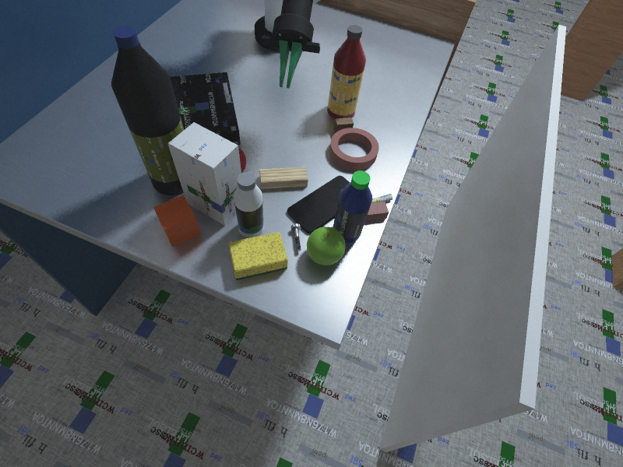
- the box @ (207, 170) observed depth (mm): 628
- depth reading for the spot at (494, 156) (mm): 1211
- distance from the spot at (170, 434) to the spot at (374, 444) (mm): 629
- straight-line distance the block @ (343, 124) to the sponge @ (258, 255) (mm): 392
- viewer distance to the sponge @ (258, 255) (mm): 678
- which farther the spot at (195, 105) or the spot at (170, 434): spot at (170, 434)
